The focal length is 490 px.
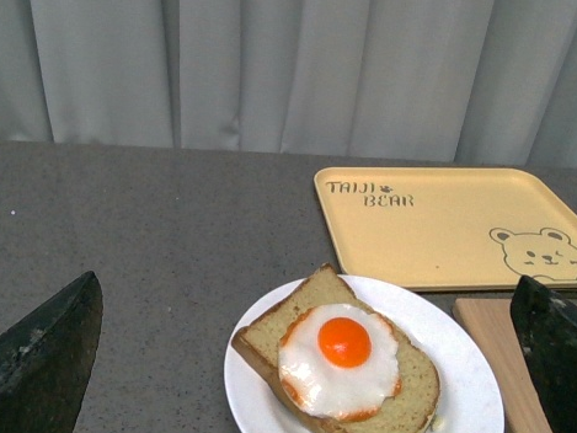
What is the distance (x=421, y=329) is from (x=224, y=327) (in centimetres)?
16.9

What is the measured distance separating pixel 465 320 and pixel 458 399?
0.332 ft

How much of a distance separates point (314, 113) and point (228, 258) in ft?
0.893

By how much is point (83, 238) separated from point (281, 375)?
11.90 inches

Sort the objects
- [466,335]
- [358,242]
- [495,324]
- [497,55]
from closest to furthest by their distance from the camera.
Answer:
[466,335]
[495,324]
[358,242]
[497,55]

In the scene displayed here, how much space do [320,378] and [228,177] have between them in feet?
1.233

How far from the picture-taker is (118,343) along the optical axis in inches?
16.16

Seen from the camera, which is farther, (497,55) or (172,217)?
(497,55)

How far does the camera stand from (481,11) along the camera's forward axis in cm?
61.7

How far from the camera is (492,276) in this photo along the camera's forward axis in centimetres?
53.7

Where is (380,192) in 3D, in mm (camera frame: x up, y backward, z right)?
(32, -657, 121)

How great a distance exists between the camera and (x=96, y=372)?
38.6 cm

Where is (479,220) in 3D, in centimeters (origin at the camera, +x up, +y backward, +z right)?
(-0.5, -62.5, 23.6)

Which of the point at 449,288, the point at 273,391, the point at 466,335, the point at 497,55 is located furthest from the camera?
the point at 497,55

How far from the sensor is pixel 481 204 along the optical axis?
656 millimetres

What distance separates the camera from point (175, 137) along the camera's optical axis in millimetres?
707

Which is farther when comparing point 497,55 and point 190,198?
point 497,55

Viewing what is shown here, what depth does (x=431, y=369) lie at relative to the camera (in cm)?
35.8

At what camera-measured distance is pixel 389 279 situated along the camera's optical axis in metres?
0.513

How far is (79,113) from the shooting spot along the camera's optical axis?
672 millimetres

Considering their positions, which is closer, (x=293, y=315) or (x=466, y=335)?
(x=293, y=315)

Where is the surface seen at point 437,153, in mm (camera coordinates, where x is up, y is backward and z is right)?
(94, -740, 220)

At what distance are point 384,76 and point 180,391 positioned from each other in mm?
483
